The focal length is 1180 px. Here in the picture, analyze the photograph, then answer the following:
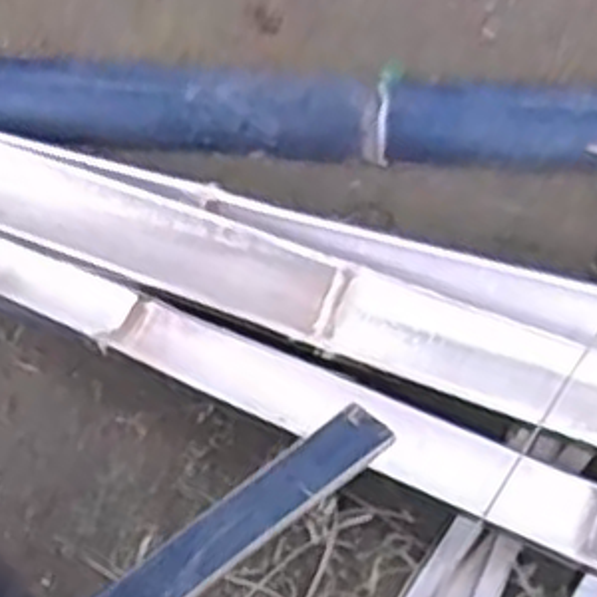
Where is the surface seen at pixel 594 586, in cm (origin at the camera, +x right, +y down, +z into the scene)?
(26.6, 26.1, 108.3)

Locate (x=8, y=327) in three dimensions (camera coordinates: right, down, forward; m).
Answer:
(-0.296, 0.029, 1.189)

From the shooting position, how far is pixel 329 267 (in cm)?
117.0

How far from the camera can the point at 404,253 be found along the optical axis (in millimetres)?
1204

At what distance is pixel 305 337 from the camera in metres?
1.144

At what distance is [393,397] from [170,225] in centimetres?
28.8

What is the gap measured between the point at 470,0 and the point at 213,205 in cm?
48.4

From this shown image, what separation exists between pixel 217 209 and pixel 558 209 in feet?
1.261

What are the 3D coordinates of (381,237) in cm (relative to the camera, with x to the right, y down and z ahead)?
(8.1, -5.9, 120.9)

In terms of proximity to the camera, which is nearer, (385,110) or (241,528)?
(241,528)

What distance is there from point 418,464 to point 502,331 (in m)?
0.173

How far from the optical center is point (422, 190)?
1335 mm

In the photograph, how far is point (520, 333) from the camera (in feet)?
3.842

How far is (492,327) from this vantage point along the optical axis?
3.847 feet

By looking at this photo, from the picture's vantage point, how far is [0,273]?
1209 millimetres

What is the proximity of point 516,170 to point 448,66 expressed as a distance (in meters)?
0.176

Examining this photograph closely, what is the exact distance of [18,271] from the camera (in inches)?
47.57

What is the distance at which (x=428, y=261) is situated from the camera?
1.196m

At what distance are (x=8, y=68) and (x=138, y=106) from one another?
0.500ft
